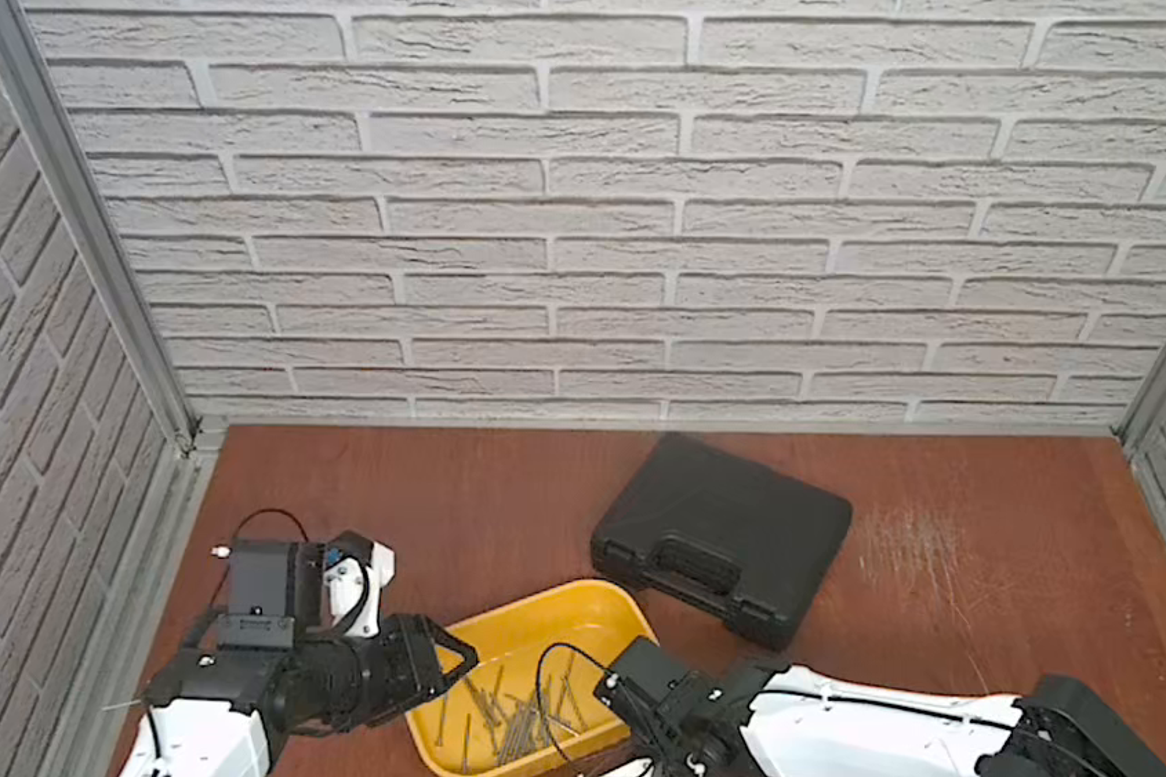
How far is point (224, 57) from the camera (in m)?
0.917
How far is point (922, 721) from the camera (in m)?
0.570
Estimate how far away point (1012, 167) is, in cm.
100.2
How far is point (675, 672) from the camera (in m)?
0.750
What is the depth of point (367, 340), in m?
1.170
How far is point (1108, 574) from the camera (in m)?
1.104
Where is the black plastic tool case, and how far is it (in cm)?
(752, 543), 104.5 cm
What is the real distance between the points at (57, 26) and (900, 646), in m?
1.003
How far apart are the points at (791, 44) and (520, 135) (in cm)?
26.7
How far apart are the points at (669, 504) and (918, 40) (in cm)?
50.5
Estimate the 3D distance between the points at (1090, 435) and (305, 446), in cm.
97.4
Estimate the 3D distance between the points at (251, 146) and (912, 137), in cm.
64.9
